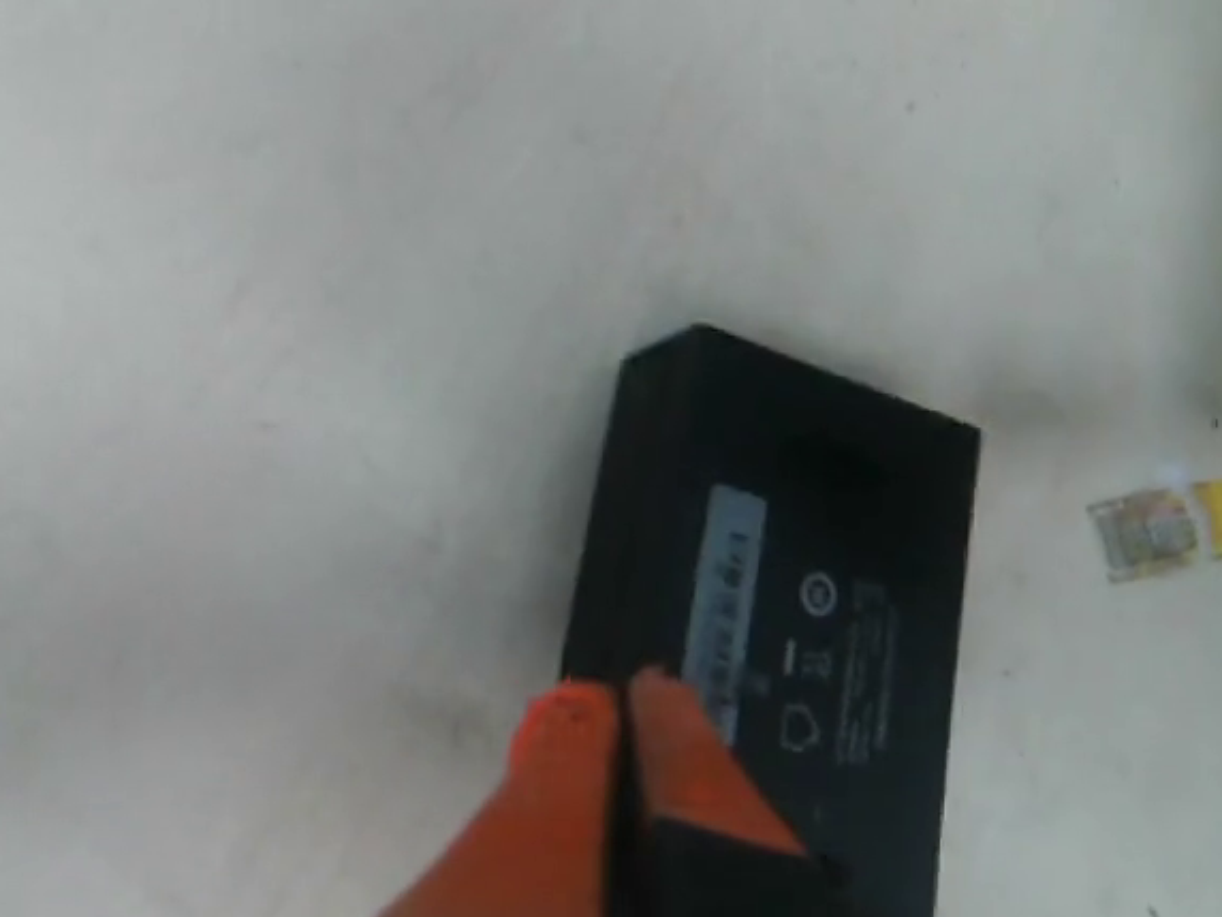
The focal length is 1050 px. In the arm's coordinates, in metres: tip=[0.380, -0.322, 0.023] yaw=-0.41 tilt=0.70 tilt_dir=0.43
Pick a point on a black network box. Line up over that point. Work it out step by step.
Black network box: at (776, 550)
Spot straight below the gripper: (541, 727)
Offset right in the image ≈ 0.021 m
Offset up in the image ≈ 0.023 m
Image right, in the arm's axes = (cos(yaw), sin(yaw)) = (cos(-0.41), sin(-0.41)) = (0.917, -0.399)
Image up, in the arm's axes = (-sin(yaw), cos(yaw)) = (0.399, 0.917)
Move = offset right × image right + offset up × image up = 0.021 × (0.917, -0.399) + 0.023 × (0.399, 0.917) = (0.028, 0.013) m
New position = tip + move = (0.380, -0.322) + (0.028, 0.013) = (0.408, -0.309) m
Length of the move = √(0.028² + 0.013²) = 0.031 m
Lined up before moving (within 0.02 m)? 0.031 ≥ 0.02, so no
